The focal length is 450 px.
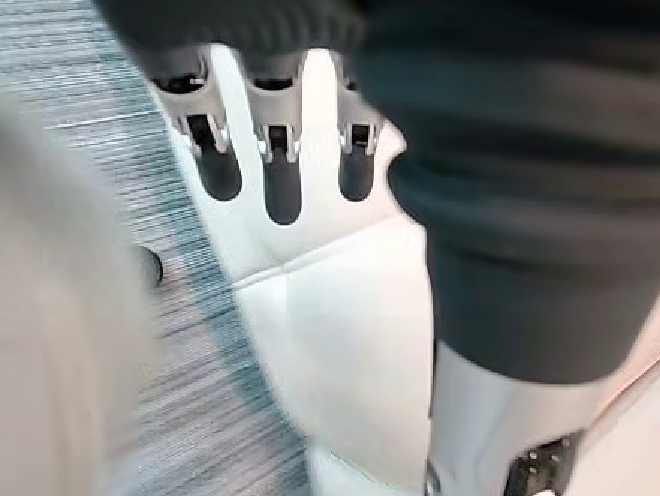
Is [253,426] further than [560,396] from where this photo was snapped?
Yes

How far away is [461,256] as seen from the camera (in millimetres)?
69

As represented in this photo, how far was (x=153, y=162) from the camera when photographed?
0.630 m

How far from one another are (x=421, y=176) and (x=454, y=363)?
0.033 meters

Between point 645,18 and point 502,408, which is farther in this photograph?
point 502,408

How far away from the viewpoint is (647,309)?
69 millimetres

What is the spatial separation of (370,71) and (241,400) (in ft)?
1.998

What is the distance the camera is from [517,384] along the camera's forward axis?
0.073 meters

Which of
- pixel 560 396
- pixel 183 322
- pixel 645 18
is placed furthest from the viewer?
pixel 183 322

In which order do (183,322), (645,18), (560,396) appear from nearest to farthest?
1. (645,18)
2. (560,396)
3. (183,322)

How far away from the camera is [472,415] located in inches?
3.14

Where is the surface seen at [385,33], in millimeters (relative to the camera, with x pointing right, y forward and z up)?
(8, 65, 29)

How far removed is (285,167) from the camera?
169 mm

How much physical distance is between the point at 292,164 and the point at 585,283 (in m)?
0.121

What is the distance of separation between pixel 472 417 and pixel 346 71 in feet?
0.210

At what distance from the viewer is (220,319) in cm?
62.7

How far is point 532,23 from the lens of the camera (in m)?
0.054

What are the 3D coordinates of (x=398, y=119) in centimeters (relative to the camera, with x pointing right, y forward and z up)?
(1.0, 6.8, 1.9)

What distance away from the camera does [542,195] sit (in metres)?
0.061

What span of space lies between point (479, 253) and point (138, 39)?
2.70 inches

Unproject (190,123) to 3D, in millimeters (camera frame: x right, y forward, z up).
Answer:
(-41, 139, 36)

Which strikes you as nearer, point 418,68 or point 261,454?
point 418,68
